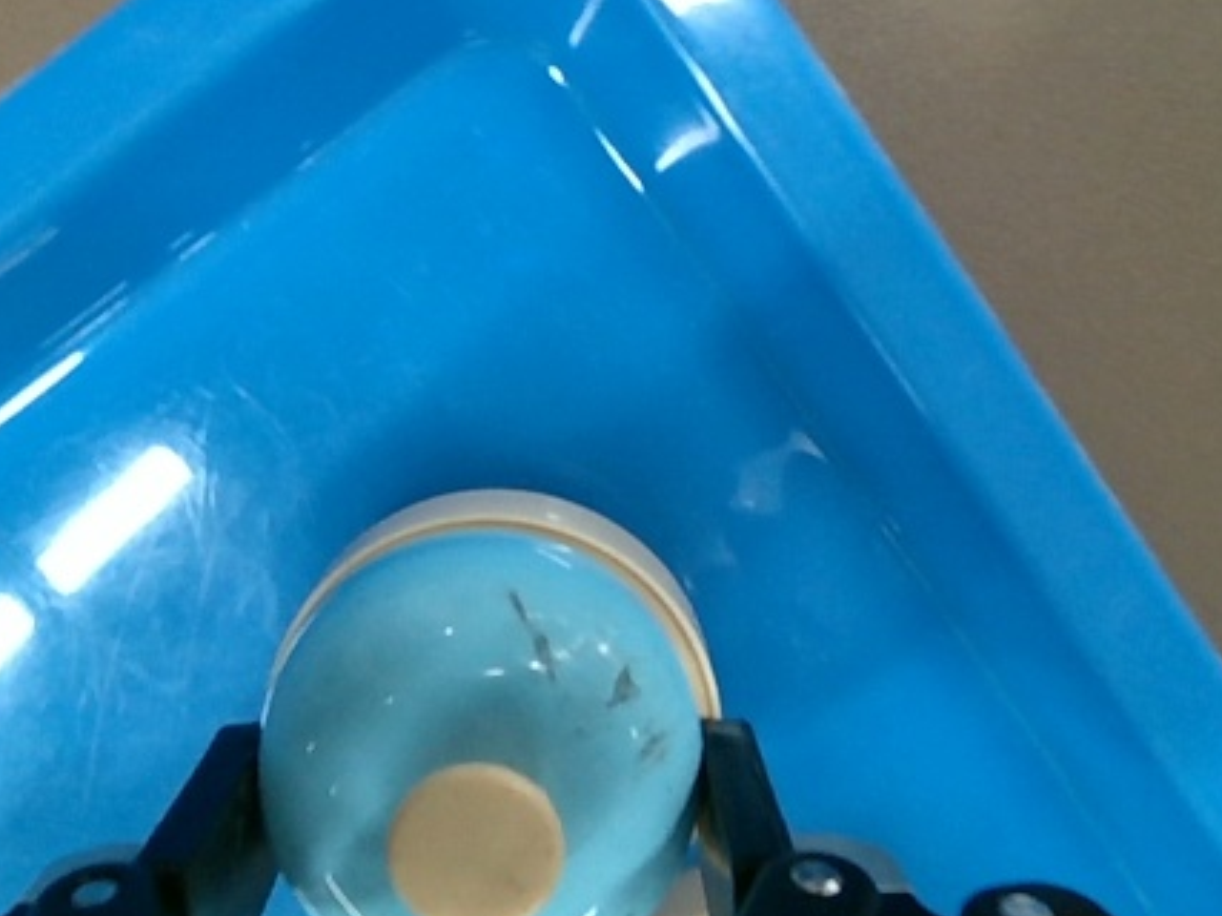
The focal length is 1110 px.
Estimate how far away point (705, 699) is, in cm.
14.6
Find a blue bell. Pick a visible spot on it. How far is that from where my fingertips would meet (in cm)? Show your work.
Where the fingertips would meet: pixel (483, 771), depth ≈ 16.4 cm
Blue bell: pixel (485, 742), depth ≈ 12.7 cm
Forward = object depth - fingertip depth = 12.7 - 16.4 = -3.7 cm
Right of the fingertips ≈ 0.3 cm
Down from the fingertips ≈ -1.7 cm
Distance = √(forward² + right² + down²) = √((-3.7)² + 0.3² + (-1.7)²) = 4.1 cm
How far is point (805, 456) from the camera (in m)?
0.170
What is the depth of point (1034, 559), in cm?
14.4
